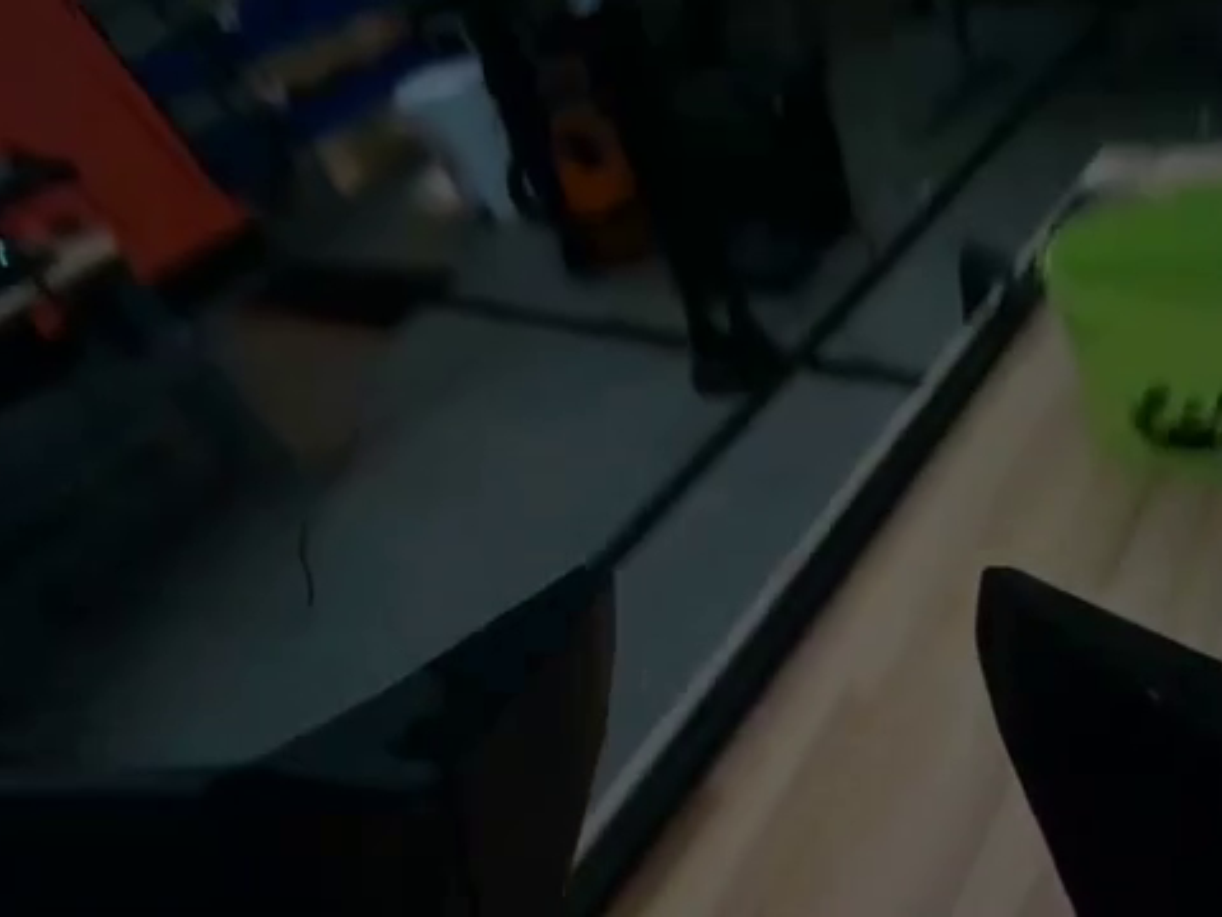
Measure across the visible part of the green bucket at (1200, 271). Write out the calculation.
Physical size ≈ 16.0 cm
Edge pixels: (1176, 464), (1221, 185)
Apparent size = sqrt((1221 - 1176)^2 + (464 - 185)^2) = 283 px
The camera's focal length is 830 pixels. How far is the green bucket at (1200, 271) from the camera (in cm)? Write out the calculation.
Distance = focal length * physical size / apparent size = 830 * 16.0 / 283 = 46.9 cm
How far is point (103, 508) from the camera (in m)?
2.471
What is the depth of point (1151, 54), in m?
2.985
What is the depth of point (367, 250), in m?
3.927
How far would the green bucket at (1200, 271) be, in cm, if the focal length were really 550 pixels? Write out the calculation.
Distance = focal length * physical size / apparent size = 550 * 16.0 / 283 = 31.1 cm
